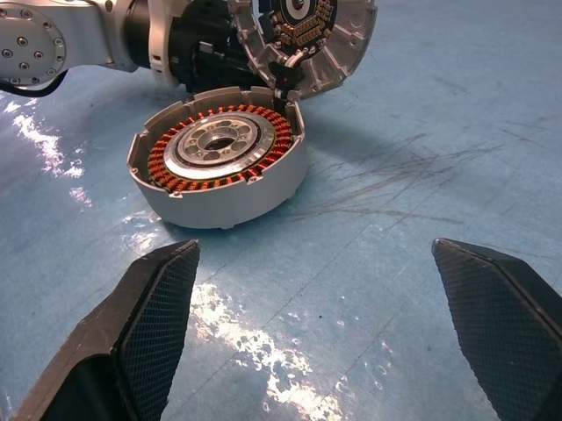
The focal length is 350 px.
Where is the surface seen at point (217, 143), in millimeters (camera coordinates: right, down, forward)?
(-32, -37, 190)

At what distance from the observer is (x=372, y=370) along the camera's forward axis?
0.126 m

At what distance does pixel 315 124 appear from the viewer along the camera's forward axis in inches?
8.93

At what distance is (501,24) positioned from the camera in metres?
0.279

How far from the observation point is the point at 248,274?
0.526 ft

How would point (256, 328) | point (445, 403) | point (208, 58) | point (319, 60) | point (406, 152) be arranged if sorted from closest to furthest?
point (445, 403)
point (256, 328)
point (319, 60)
point (406, 152)
point (208, 58)

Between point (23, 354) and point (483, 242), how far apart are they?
0.208 meters

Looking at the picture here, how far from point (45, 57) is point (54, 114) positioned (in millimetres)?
70

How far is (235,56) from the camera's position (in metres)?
0.233

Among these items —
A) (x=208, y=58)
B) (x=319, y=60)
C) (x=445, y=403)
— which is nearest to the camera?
(x=445, y=403)

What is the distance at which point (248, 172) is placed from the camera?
167mm

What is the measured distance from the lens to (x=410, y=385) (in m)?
0.121

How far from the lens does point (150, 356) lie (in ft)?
0.230

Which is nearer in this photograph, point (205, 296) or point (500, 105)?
point (205, 296)

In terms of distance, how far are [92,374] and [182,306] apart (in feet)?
0.107

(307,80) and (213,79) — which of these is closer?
(307,80)

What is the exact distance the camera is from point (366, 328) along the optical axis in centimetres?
13.6

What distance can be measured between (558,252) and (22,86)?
330 millimetres

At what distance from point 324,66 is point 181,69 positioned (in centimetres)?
11.7

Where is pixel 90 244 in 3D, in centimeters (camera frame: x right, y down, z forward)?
(-10.1, 1.8, 18.7)

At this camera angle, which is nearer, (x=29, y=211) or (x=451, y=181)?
(x=451, y=181)

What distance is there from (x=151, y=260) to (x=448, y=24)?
322 millimetres

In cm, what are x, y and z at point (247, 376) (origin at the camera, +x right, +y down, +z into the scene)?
(-1.1, 6.3, 13.1)
